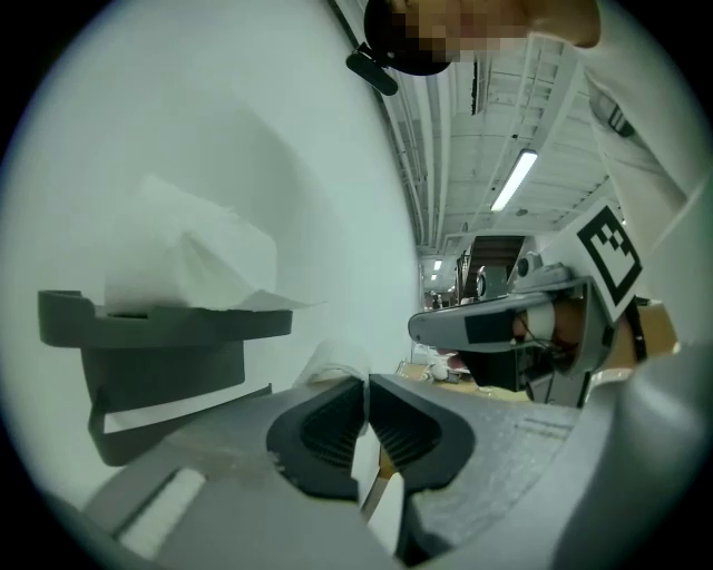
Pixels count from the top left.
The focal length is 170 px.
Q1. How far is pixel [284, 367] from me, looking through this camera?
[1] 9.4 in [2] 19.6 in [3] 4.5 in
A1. 1

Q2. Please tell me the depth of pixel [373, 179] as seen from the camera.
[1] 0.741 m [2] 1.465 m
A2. 1

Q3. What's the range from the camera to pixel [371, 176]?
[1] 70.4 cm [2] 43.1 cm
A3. 1

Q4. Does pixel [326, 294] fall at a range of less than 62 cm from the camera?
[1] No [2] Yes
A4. 2

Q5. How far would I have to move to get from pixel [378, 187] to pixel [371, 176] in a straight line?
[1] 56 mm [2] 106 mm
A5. 2

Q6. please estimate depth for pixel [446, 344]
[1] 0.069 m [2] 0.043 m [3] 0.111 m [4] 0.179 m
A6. 3

